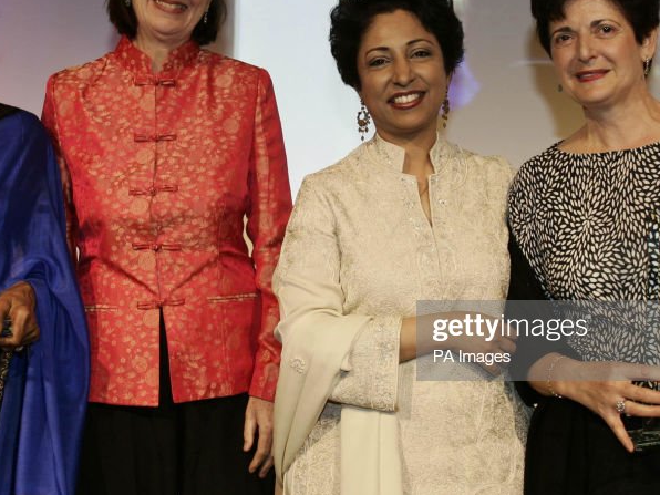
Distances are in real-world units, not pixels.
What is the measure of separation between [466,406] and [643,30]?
2.70 feet

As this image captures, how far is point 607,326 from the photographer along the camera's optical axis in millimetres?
2068

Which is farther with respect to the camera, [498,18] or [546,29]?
[498,18]

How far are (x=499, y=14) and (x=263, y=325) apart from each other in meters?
1.34

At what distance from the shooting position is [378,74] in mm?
2324

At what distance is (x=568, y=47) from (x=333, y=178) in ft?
1.79

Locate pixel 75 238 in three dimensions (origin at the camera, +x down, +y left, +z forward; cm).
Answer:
(-2, 57, 244)

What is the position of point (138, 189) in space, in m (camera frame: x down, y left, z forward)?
(-0.12, 0.41, 2.30)

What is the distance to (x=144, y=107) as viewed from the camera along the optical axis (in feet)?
7.77

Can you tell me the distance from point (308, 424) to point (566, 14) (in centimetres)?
97

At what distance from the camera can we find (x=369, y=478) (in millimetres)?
2090

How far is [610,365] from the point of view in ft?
6.73

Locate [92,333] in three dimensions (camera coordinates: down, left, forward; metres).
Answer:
(0.18, 0.50, 2.30)

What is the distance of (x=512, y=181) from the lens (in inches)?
91.4

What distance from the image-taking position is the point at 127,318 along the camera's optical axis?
228 cm

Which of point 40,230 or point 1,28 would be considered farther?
point 1,28

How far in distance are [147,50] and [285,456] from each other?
3.13ft

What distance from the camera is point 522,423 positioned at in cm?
222

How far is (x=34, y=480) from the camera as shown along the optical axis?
222cm

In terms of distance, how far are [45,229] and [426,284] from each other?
0.82 meters
